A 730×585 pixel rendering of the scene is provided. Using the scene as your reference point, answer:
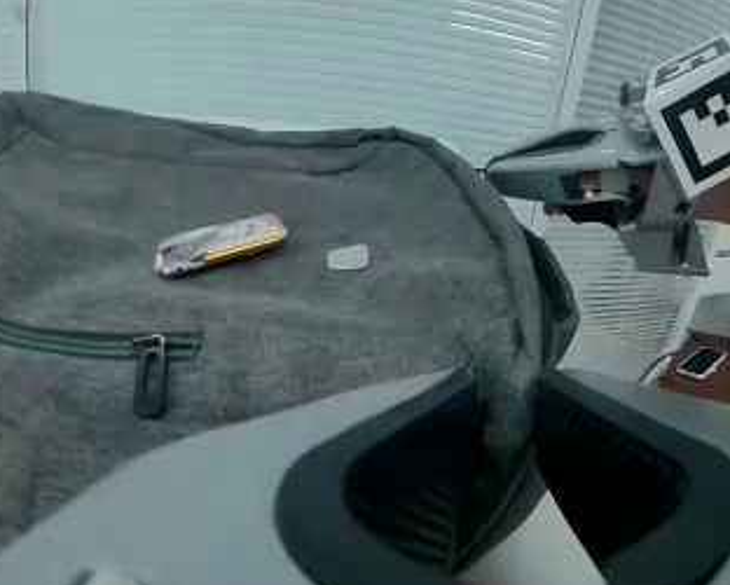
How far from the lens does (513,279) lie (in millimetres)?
134

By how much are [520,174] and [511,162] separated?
0.042ft

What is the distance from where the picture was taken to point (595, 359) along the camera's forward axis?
0.882 m

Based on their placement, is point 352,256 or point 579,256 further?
point 579,256

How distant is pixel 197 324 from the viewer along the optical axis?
15.2 centimetres

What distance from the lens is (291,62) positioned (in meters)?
0.535

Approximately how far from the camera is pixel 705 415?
0.051 meters

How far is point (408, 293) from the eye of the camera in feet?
0.525

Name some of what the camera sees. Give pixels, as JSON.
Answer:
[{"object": "backpack", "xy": [64, 265]}]

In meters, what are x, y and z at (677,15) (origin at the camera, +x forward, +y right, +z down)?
(0.346, 0.555, -0.515)

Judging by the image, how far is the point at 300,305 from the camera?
166 millimetres

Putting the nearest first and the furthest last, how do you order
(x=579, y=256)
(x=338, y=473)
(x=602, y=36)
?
(x=338, y=473) < (x=602, y=36) < (x=579, y=256)

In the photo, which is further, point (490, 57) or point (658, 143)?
point (490, 57)

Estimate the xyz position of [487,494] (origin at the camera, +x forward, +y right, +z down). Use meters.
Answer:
(0.110, 0.035, 0.069)

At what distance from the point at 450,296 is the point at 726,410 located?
10.9cm

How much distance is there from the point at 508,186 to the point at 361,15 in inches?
18.11

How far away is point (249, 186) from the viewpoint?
0.256m

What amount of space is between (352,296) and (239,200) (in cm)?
12.6
